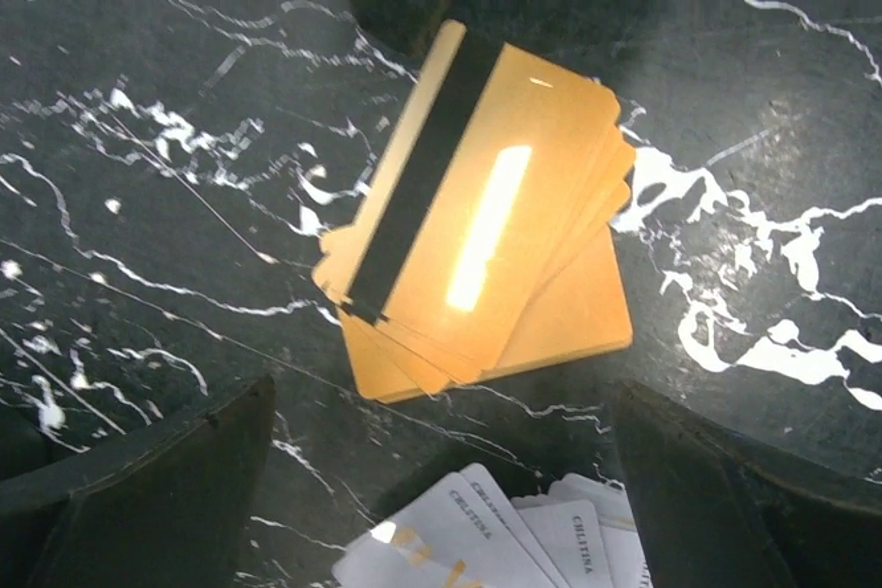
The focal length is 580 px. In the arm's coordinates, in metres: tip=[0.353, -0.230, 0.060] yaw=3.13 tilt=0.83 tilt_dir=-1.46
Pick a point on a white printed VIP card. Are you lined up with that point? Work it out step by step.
White printed VIP card: pixel (444, 576)
Going straight down, the gripper lands at: (450, 377)
Gap right in the image ≈ -0.002 m
Gap up in the image ≈ -0.062 m
Image right, in the arm's axes = (cos(yaw), sin(yaw)) = (cos(3.13), sin(3.13)) = (-1.000, 0.012)
Image up, in the arm's axes = (-sin(yaw), cos(yaw)) = (-0.012, -1.000)
Move = gap right × image right + gap up × image up = -0.002 × (-1.000, 0.012) + (-0.062) × (-0.012, -1.000) = (0.003, 0.062) m
New position = tip + move = (0.353, -0.230) + (0.003, 0.062) = (0.356, -0.168) m
Length of the move = √(0.003² + 0.062²) = 0.062 m
Lined up (within 0.02 m)? 0.062 ≥ 0.02, so no
